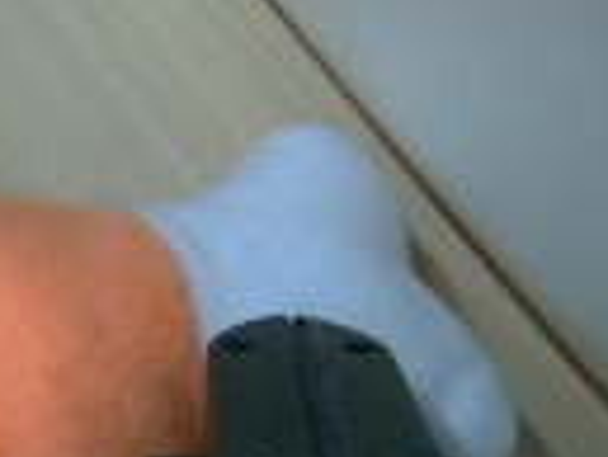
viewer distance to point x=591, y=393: 14.1 cm
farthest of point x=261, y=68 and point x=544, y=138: point x=261, y=68
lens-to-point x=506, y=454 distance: 13.1 cm
